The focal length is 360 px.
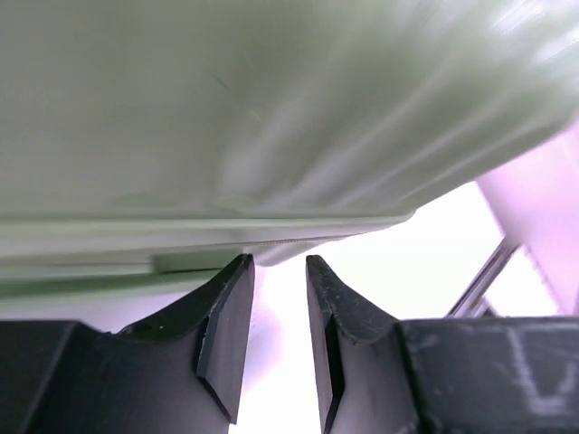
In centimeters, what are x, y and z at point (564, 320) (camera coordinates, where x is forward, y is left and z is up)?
(3.4, -2.7, -1.0)

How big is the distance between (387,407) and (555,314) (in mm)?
741

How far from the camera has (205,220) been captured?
0.129m

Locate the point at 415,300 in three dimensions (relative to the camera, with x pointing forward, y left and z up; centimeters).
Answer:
(42.0, -14.7, -9.4)

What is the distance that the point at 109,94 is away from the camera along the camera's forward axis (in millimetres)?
68

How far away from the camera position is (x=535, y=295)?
0.605 m

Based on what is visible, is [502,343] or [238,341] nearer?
[502,343]

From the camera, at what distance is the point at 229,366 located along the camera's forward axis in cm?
10.5

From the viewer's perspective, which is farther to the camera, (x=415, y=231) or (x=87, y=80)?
(x=415, y=231)

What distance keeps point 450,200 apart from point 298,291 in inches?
13.78

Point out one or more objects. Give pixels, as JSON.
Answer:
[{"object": "shell", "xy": [271, 109]}]

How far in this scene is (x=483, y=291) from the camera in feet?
1.696

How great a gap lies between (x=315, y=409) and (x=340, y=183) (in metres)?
0.236

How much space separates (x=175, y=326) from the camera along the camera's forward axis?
75 millimetres

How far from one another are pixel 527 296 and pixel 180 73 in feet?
2.237

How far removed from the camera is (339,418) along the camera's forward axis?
75mm

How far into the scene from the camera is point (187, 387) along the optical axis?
66 mm
